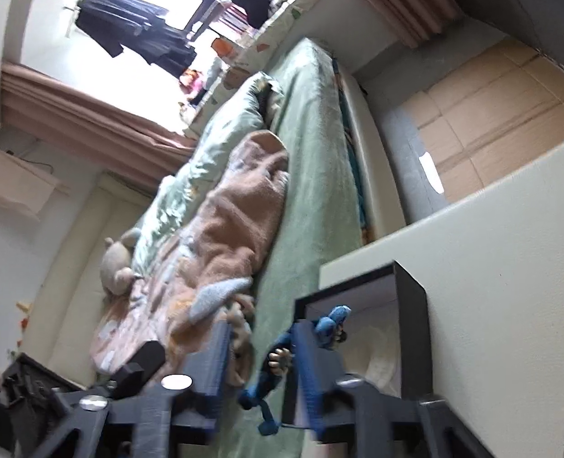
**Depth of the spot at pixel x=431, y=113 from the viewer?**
929 millimeters

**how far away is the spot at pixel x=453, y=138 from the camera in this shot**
788 millimeters

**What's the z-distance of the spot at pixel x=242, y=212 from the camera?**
482 millimeters

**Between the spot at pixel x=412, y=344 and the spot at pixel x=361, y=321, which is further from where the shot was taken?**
the spot at pixel x=361, y=321

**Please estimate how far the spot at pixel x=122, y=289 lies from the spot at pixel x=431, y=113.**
1693 millimeters

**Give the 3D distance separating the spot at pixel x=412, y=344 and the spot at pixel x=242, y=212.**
376 millimeters

